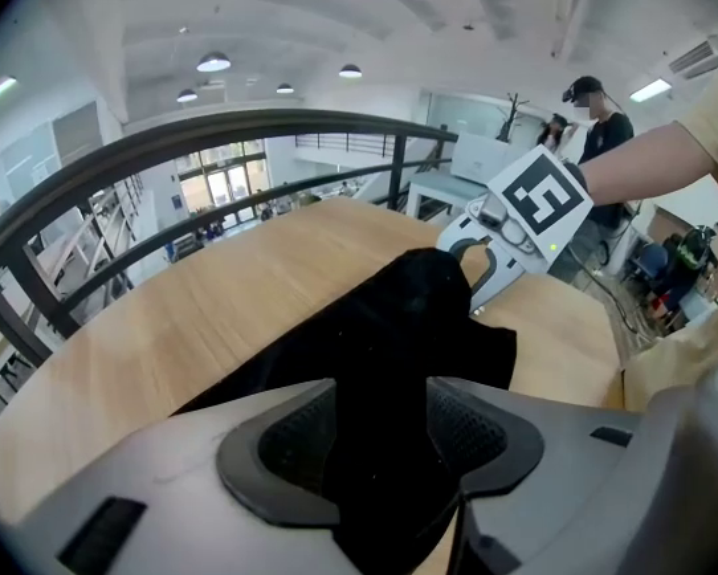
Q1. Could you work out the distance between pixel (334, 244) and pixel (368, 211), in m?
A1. 0.195 metres

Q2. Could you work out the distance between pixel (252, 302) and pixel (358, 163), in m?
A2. 5.936 metres

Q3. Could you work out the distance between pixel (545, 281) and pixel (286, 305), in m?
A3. 0.488 metres

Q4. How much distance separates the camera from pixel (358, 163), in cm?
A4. 507.3 centimetres

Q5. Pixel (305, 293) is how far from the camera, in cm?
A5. 28.8 centimetres

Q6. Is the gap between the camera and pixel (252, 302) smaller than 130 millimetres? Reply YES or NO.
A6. NO

